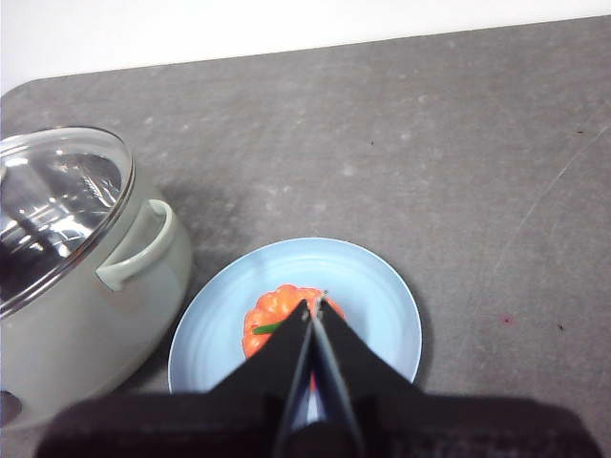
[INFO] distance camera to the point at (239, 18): 74.6 centimetres
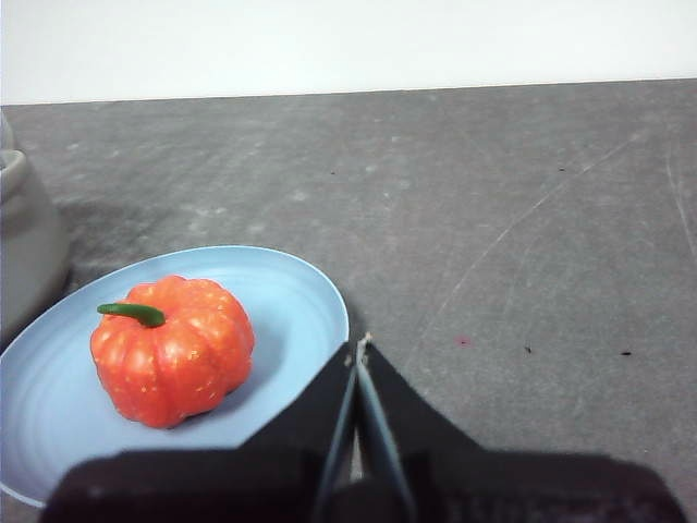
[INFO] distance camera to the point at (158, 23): 73.9 centimetres
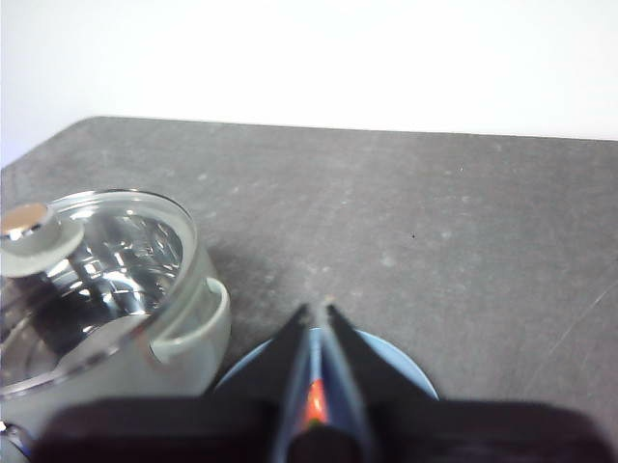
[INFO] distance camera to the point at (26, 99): 103.4 centimetres
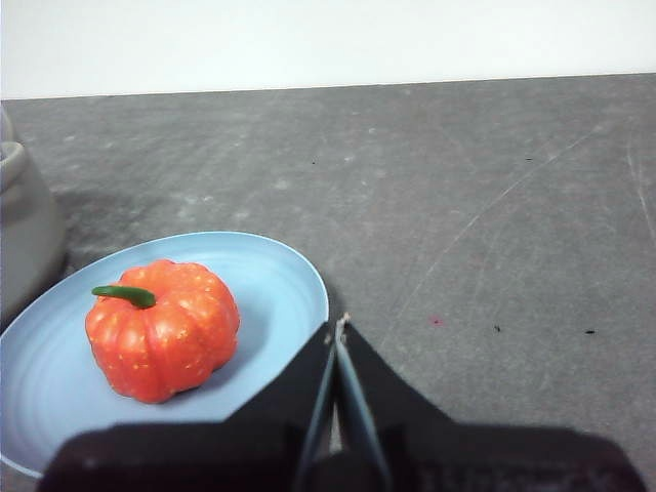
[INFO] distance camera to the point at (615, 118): 53.4 centimetres
